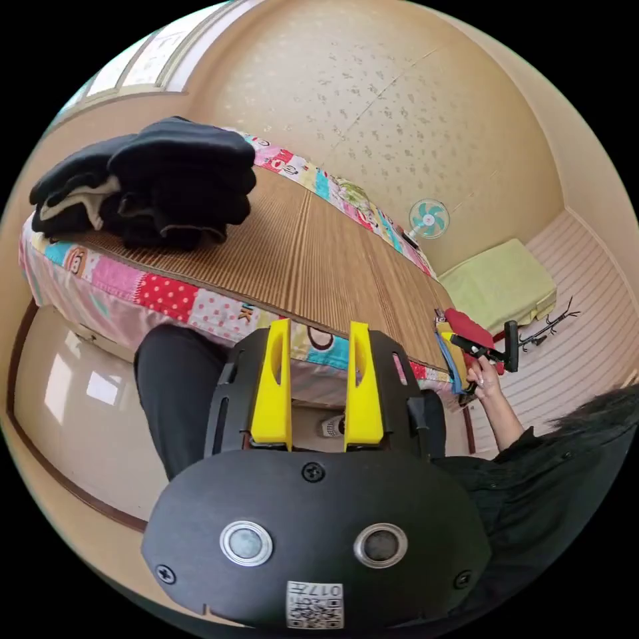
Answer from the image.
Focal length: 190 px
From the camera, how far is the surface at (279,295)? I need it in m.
0.385 m.
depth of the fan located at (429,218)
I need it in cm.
141.0 cm.
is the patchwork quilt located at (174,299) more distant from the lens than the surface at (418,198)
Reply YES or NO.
NO.
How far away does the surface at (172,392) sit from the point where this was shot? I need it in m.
0.210 m.
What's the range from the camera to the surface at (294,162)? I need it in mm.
1079 mm.
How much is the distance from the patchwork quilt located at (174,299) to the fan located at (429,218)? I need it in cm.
193.9 cm.
